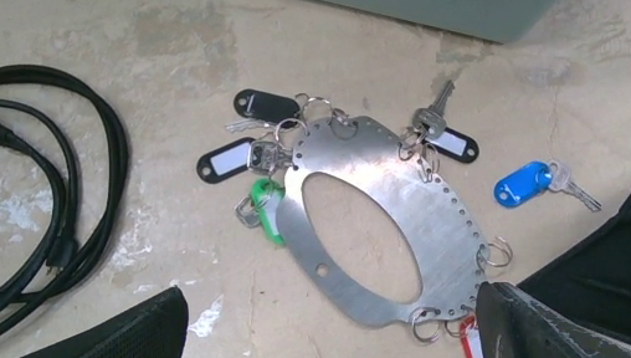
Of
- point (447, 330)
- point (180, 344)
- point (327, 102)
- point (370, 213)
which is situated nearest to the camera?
point (180, 344)

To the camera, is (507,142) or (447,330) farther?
(507,142)

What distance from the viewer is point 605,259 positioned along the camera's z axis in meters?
0.251

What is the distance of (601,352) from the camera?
0.296ft

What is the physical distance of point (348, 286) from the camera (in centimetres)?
36.2

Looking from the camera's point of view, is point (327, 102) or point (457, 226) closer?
point (457, 226)

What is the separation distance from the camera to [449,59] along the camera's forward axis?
420 mm

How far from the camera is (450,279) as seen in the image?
1.199 ft

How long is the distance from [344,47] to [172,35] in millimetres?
131

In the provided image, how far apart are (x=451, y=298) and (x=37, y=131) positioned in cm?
31.2

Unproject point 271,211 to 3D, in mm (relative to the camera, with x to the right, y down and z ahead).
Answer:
(-29, 23, 375)

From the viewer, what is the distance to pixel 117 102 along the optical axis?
40.4 cm

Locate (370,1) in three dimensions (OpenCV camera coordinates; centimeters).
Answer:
(4.2, -13.2, 40.4)

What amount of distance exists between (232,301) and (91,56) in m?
0.210

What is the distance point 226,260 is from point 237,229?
2.3 cm

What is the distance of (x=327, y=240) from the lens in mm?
374

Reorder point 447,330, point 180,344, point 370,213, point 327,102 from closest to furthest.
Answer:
point 180,344 < point 447,330 < point 370,213 < point 327,102

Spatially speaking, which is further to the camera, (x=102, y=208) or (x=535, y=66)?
(x=535, y=66)

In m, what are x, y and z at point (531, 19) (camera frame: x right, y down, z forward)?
(0.156, -0.115, 0.376)

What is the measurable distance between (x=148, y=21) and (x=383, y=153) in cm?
20.5

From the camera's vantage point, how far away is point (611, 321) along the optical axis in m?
0.251

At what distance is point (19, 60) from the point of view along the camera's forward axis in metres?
0.412

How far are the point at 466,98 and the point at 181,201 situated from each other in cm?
22.6
